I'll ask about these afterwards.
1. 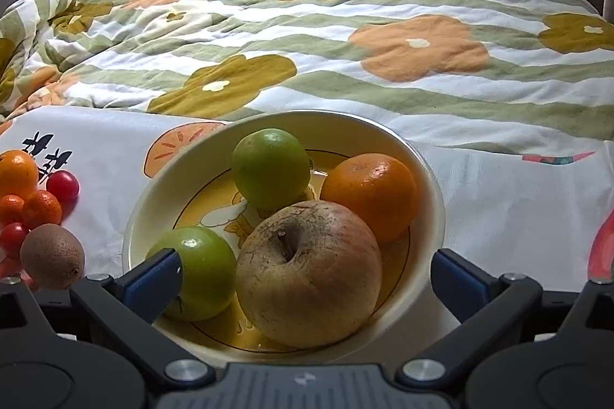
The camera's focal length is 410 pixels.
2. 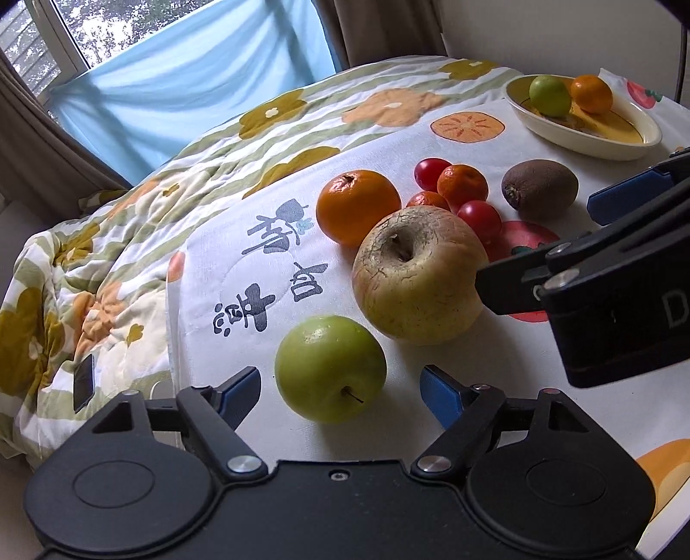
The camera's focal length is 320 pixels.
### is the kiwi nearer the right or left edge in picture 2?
Right.

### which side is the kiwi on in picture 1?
Left.

